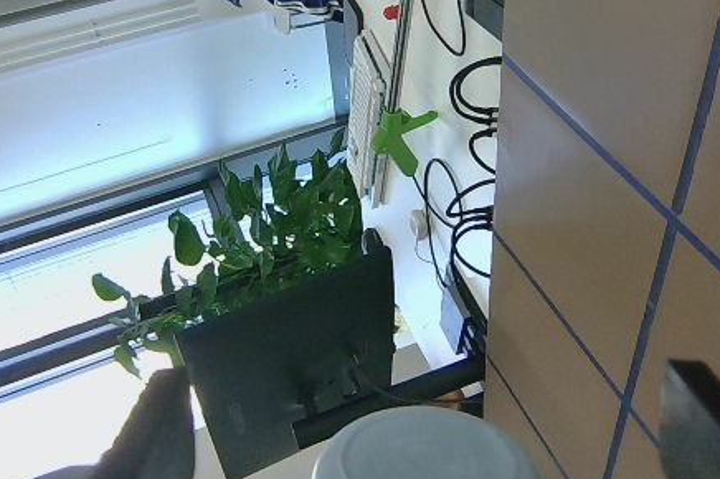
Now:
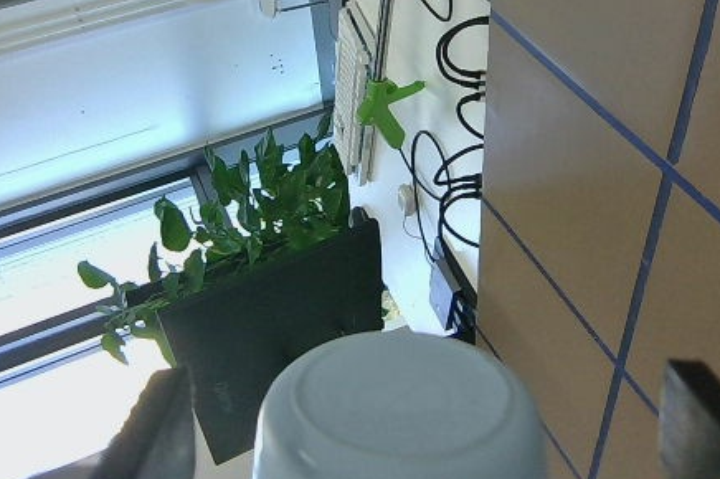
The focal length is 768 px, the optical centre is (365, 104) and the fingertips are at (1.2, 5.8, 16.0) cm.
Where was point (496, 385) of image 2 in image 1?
[506, 460]
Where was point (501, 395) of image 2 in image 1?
[510, 468]
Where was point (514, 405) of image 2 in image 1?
[520, 475]
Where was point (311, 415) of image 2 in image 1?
out of view
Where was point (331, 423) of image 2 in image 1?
out of view
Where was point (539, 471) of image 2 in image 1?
out of view
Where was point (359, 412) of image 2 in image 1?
[392, 478]
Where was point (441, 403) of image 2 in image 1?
[460, 473]
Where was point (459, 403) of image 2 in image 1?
[475, 474]
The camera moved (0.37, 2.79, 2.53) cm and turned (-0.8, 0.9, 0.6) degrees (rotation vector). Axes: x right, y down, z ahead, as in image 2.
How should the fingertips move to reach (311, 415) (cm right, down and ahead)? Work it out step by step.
In image 1: out of view, so can't triangulate
Depth ≈ 14.3 cm
Right of the camera = (x − centre x) × depth / focal length = (311 − 365) × 14.3 / 768 = -1.0 cm
Down from the camera = (y − centre y) × depth / focal length = (415 − 104) × 14.3 / 768 = 5.8 cm
Offset = (right, down, depth) − fingertips = (-1.0, 5.8, 14.3) − (1.2, 5.8, 16.0) = (-2.2, 0.0, -1.7) cm
Between the fingers? maybe
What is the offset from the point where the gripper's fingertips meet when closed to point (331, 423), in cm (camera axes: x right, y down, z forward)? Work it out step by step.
In image 1: out of view, so can't triangulate
Depth ≈ 14.1 cm
Right of the camera = (x − centre x) × depth / focal length = (331 − 365) × 14.1 / 768 = -0.6 cm
Down from the camera = (y − centre y) × depth / focal length = (423 − 104) × 14.1 / 768 = 5.9 cm
Offset = (right, down, depth) − fingertips = (-0.6, 5.9, 14.1) − (1.2, 5.8, 16.0) = (-1.8, 0.1, -1.9) cm
Between the fingers? yes
